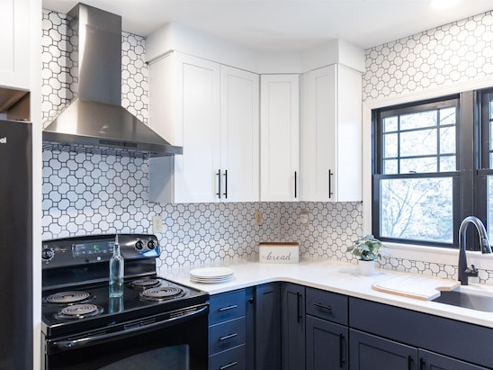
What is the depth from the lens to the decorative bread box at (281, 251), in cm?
288.9
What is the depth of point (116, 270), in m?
2.039
